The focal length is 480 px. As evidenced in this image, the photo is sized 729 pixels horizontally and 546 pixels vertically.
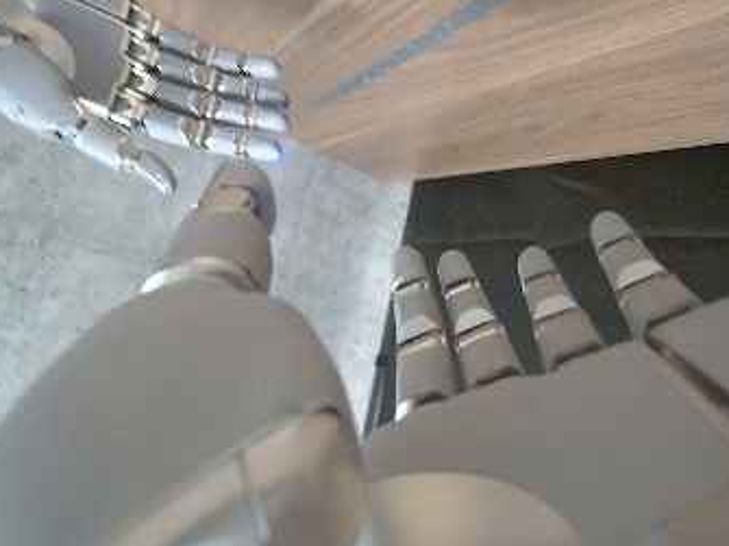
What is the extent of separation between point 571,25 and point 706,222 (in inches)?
9.07

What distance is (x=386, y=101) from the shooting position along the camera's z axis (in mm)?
602

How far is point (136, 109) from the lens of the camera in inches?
14.28

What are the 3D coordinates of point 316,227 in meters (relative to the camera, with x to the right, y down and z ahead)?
(-0.087, -0.083, 0.969)

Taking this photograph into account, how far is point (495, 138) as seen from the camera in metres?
0.598

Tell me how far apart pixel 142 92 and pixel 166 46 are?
3.8 centimetres

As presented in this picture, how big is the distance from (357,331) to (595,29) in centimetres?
76.2

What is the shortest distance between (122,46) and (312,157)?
0.595 m

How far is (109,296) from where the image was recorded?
83.8 centimetres

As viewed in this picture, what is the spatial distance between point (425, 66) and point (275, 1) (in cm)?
15.3

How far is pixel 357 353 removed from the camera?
102.6 cm

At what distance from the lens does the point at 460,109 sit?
0.552m

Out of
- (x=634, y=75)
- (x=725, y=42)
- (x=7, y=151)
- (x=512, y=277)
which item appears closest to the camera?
(x=725, y=42)

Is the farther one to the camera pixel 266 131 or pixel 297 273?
pixel 297 273

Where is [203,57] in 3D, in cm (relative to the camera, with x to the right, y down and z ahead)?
(-11.9, -15.0, 38.4)

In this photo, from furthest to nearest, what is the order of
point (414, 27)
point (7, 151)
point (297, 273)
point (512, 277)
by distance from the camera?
point (297, 273) > point (7, 151) > point (512, 277) > point (414, 27)

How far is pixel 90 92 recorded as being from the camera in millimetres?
356

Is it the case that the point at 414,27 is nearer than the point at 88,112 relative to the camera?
No

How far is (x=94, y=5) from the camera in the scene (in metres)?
0.362

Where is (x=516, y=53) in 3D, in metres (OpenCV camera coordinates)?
(0.134, -0.176, 0.404)

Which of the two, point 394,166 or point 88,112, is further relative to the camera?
point 394,166

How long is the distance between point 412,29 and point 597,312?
1.093 ft

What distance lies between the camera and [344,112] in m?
0.692
